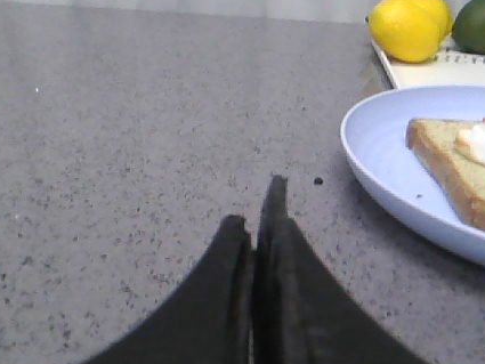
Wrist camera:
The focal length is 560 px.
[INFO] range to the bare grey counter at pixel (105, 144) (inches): 15.0
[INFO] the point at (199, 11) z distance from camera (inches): 30.0
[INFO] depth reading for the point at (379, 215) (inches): 12.2
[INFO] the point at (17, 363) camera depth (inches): 8.4
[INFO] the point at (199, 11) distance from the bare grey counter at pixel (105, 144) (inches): 17.2
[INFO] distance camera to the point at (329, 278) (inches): 3.8
